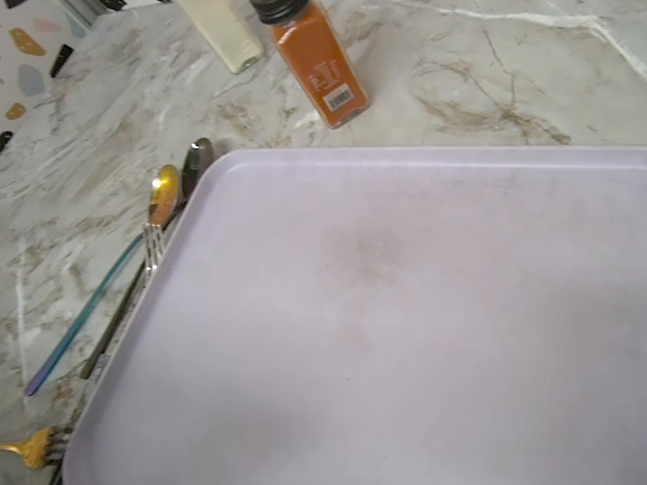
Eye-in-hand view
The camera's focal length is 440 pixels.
(1) Depth-wise, the point at (431,174) or the point at (464,299): which comes first?
Solution: the point at (464,299)
(2) Give me the range from the camera to the point at (62,468). No need to be exact.
Solution: around 36 centimetres
(3) The point at (102,184) is how far from the point at (431,174)? No need to be exact.
Solution: around 36 centimetres
